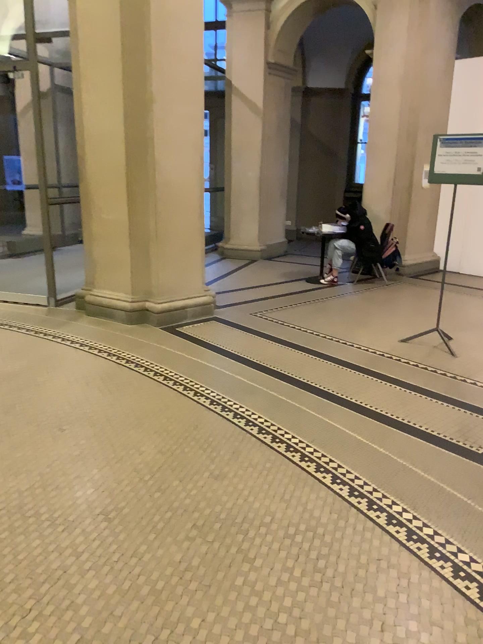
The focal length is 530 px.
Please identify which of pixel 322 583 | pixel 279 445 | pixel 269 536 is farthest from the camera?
pixel 279 445

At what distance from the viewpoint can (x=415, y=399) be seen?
11.9ft

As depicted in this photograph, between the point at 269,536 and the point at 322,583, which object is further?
the point at 269,536

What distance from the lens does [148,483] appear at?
263 cm

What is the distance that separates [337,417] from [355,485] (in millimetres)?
757

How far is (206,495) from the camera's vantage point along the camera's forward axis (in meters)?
2.55

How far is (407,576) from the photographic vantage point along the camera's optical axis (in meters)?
2.06

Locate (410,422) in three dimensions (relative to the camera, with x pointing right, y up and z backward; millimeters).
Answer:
(1049, -666, -3305)

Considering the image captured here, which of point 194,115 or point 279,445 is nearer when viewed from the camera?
point 279,445

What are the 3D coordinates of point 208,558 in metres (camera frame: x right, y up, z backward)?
(-0.13, -0.97, -2.13)

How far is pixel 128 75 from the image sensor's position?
15.8 ft

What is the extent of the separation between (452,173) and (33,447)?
3808 millimetres

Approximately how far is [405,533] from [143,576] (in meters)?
1.11

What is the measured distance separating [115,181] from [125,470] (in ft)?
10.1

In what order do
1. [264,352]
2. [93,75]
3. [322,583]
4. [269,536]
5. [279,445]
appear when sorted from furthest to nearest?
1. [93,75]
2. [264,352]
3. [279,445]
4. [269,536]
5. [322,583]

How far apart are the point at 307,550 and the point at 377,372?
2.14 m

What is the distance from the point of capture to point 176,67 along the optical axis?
4.84 m

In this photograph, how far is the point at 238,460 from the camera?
2859 millimetres

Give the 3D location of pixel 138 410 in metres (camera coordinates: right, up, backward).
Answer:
(-0.66, -0.61, -3.43)

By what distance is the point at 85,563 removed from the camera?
2.09 m

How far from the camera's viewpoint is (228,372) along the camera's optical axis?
13.4ft

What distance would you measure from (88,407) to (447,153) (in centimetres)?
348
